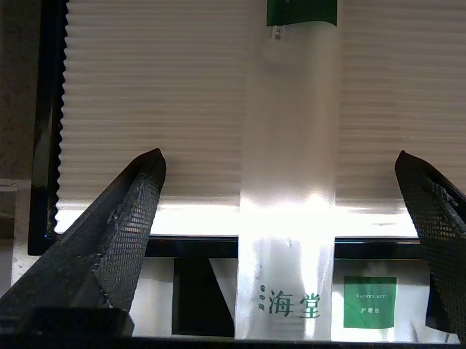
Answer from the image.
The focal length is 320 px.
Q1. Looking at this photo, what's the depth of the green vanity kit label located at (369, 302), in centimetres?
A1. 17.2cm

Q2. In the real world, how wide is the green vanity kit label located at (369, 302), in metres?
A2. 0.028m

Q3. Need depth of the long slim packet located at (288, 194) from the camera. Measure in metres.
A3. 0.118m

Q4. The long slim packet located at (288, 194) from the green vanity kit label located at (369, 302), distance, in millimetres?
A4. 96mm

